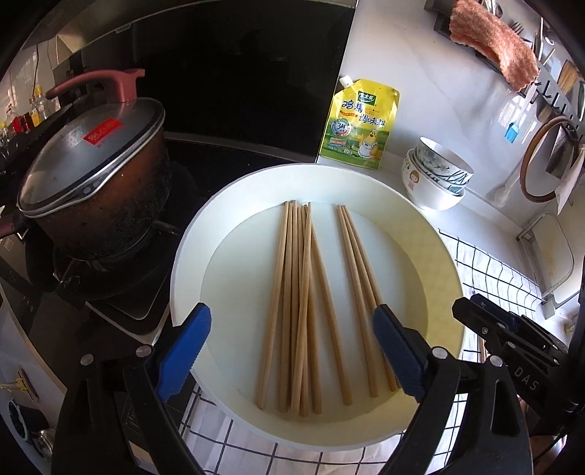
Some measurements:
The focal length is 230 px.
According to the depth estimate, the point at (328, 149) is 0.403 m from the camera.
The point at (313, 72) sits 0.259 m from the camera.
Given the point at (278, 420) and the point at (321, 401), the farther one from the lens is the point at (321, 401).
